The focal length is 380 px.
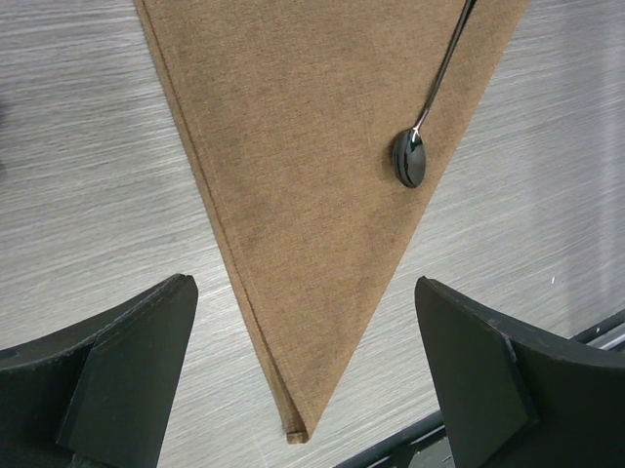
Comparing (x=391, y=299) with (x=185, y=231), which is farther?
(x=391, y=299)

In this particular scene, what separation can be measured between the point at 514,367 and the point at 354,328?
0.912 ft

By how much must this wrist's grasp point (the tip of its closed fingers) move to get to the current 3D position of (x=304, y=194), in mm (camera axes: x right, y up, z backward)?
(-4, 52, -162)

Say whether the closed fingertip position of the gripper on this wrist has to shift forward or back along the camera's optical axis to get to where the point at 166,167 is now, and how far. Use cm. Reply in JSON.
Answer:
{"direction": "forward", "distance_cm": 11.9}

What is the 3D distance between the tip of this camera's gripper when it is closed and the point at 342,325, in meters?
0.208

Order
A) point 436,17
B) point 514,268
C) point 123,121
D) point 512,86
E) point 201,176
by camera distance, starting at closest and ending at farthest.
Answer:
point 123,121
point 201,176
point 436,17
point 512,86
point 514,268

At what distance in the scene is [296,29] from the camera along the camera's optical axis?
0.920ft

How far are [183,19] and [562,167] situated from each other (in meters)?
0.406

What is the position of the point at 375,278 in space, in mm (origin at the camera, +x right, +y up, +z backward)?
(56, -38, -347)

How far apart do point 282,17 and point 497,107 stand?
0.225m

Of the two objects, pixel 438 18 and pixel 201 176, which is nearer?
pixel 201 176

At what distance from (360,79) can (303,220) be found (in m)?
0.123

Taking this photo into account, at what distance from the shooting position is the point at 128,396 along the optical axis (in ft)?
0.305

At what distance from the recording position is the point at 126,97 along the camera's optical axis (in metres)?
0.251

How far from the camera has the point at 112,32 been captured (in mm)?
240

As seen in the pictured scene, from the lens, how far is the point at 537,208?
42.1 cm

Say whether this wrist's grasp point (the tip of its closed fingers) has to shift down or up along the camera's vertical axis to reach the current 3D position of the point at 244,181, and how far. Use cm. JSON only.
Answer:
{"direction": "up", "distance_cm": 5.9}

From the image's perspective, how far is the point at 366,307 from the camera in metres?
0.349

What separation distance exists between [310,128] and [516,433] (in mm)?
259

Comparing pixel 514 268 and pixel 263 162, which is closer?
pixel 263 162

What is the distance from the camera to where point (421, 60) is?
1.065 feet

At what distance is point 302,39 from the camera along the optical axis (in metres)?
0.283

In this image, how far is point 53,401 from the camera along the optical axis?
0.216 ft

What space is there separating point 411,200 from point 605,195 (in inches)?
11.43

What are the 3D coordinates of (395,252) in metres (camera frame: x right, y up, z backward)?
(0.074, -0.015, -0.351)

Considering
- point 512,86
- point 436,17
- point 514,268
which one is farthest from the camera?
point 514,268

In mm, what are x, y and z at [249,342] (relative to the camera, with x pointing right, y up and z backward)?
(-54, -90, -322)
